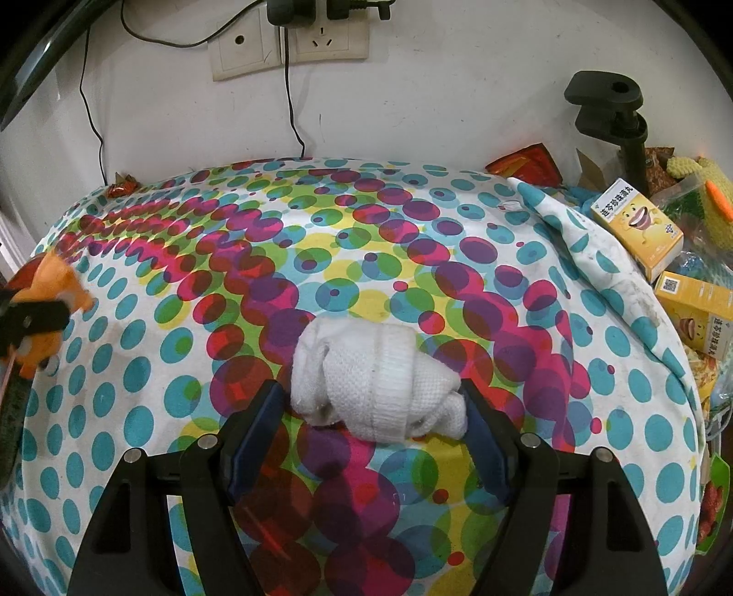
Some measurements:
Prompt: Depth to the dotted tablecloth seen at <320, 256>, please. Answer in centimeters. Answer in a sentence.
Response: In this image, the depth of the dotted tablecloth seen at <320, 256> is roughly 18.0 cm.

Prompt: The spot at <198, 321> is how far from the camera (centimeters)? Answer in a sentence.
Response: The distance between the lens and the spot at <198, 321> is 15.0 cm.

Prompt: Of the spot at <201, 284> and the spot at <384, 423>, which lies nearer to the camera? Answer in a sentence.
Response: For the spot at <201, 284> versus the spot at <384, 423>, closer to the camera is the spot at <384, 423>.

Prompt: Which one is more distant from the lens: the spot at <440, 411> or the spot at <399, 233>? Answer in a sentence.
Response: Given the spot at <440, 411> and the spot at <399, 233>, the farther one from the lens is the spot at <399, 233>.

Prompt: In this picture, how far from the camera is the spot at <141, 344> (centimeters)? Answer in a sentence.
Response: The spot at <141, 344> has a depth from the camera of 13.9 cm.

Prompt: I'd like to know the distance between the spot at <384, 423> and the spot at <141, 344>. Answer in centimeters. Answer in a sentence.
Response: Going straight from the spot at <384, 423> to the spot at <141, 344> covers 15.9 cm.

Prompt: Measure the straight-line distance from the spot at <399, 233> to the dotted tablecloth seen at <320, 256>. Answer in centimeters. Answer in a sentence.
Response: In the real scene, the spot at <399, 233> and the dotted tablecloth seen at <320, 256> are separated by 5.8 cm, point to point.

